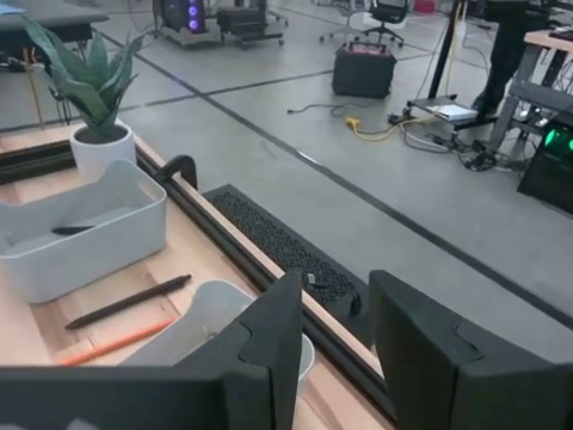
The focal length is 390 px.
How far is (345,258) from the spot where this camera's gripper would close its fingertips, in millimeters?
1740

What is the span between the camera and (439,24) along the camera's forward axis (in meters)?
6.216

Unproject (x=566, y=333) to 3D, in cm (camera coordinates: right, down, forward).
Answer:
(113.3, 48.1, 152.0)

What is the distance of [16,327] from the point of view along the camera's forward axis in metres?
0.423

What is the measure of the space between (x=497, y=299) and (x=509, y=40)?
6.575 feet

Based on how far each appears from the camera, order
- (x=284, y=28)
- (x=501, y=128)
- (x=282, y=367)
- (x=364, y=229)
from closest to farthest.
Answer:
(x=282, y=367) < (x=364, y=229) < (x=501, y=128) < (x=284, y=28)

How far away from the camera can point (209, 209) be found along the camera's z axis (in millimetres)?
600

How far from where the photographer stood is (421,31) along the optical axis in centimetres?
577.1

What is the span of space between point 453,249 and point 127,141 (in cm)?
170.3

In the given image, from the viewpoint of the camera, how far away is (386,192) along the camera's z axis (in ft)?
7.578

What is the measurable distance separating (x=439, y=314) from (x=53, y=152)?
2.563 feet

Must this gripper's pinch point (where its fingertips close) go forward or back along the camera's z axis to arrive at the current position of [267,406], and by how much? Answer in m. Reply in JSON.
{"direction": "back", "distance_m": 0.050}

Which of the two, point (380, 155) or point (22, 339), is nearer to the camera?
point (22, 339)

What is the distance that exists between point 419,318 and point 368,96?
3774 millimetres

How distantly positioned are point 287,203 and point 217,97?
1678mm

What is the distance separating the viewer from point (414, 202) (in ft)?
7.360

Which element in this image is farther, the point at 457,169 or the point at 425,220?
the point at 457,169

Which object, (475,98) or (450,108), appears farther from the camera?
(475,98)

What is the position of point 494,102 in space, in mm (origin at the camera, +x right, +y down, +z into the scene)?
(1646, -891, 3006)

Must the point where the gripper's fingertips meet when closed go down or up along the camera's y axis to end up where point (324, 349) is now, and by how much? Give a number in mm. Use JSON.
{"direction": "down", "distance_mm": 126}

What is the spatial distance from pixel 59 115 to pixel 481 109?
3.214m

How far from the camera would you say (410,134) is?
302.3cm

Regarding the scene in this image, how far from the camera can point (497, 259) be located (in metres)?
1.865

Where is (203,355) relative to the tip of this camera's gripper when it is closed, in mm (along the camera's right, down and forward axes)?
(-27, 3, -47)

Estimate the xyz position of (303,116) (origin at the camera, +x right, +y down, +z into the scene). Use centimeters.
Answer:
(14.3, -80.2, 316.9)

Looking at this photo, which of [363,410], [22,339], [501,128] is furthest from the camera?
[501,128]

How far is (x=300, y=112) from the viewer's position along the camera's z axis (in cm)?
323.4
